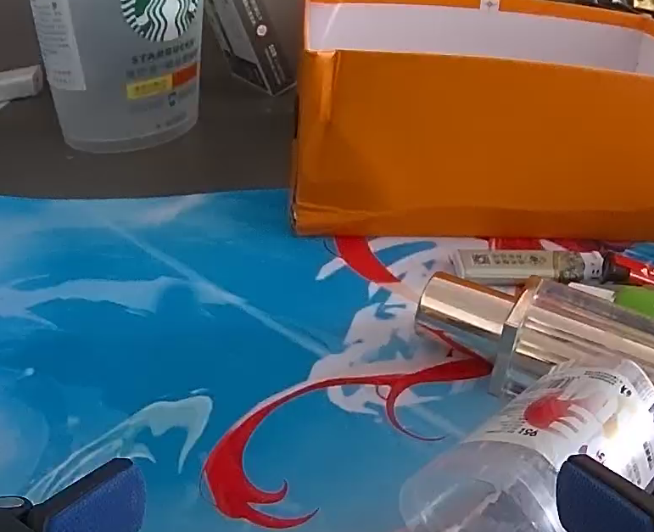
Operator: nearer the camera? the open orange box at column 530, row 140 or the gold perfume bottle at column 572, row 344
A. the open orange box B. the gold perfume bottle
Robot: B. the gold perfume bottle
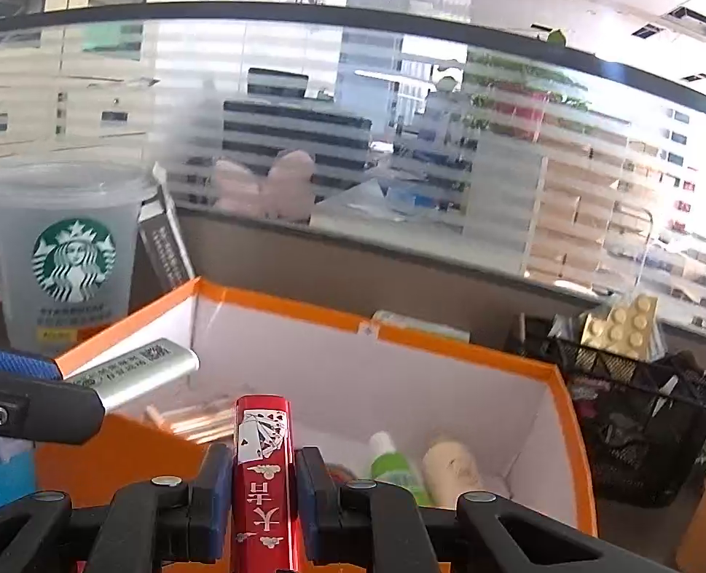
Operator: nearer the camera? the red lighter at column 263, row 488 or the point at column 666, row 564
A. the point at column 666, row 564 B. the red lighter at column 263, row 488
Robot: B. the red lighter at column 263, row 488
